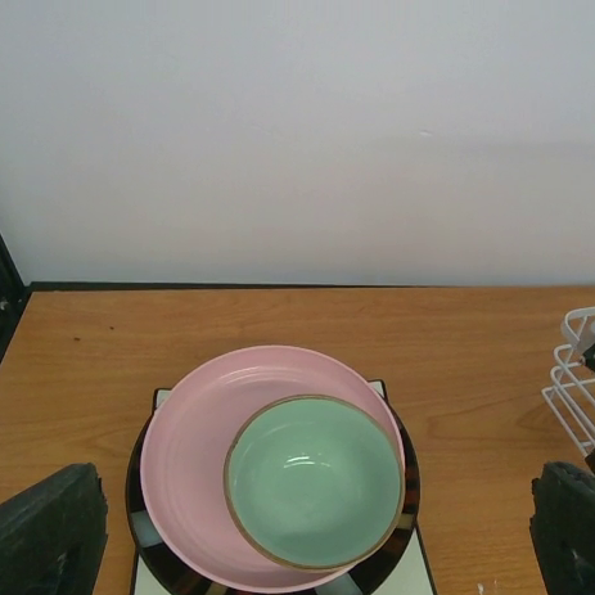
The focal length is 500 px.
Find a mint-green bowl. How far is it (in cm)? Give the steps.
Position in the image: (315, 476)
Opposite edges: (225, 483), (404, 483)
Apparent size = 404 - 225 = 179 px
Real size ≈ 11.8 cm
Distance = focal length · real size / apparent size = 500 · 11.8 / 179 = 33.0 cm
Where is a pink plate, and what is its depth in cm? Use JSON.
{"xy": [194, 427], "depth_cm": 41.0}
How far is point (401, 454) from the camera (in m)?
0.388
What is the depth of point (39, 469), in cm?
42.4
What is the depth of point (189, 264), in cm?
60.5
